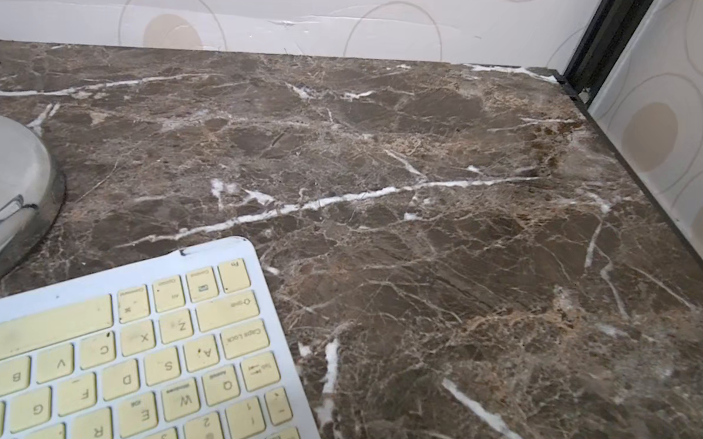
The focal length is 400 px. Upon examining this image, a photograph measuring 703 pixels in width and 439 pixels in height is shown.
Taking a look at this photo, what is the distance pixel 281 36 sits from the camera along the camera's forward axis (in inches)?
16.07

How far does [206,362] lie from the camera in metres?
0.17

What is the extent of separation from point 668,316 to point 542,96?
8.50 inches

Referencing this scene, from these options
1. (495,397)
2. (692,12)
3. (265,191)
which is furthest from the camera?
(692,12)

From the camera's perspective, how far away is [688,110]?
358mm

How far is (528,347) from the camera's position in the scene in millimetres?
201

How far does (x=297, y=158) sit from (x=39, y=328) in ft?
0.58

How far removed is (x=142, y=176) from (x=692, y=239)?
42.9 centimetres

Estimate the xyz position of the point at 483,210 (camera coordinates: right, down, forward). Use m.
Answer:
(0.086, -0.004, 0.267)

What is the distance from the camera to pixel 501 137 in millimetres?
328

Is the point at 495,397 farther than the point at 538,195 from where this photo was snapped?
No

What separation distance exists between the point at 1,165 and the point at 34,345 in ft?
0.35

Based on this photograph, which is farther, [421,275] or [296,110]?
[296,110]

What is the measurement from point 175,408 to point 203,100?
0.761ft

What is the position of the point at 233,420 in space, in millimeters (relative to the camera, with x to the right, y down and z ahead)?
(-50, 78, 155)

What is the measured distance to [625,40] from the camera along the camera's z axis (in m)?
0.42

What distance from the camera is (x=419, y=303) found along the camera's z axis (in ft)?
0.69

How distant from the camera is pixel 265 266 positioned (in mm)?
216

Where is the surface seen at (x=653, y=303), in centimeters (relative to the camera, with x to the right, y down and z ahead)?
(17.0, 4.5, 23.1)

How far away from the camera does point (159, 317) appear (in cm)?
18.1

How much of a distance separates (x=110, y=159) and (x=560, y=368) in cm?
29.1

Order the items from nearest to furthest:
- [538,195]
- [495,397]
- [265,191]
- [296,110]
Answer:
[495,397] < [265,191] < [538,195] < [296,110]
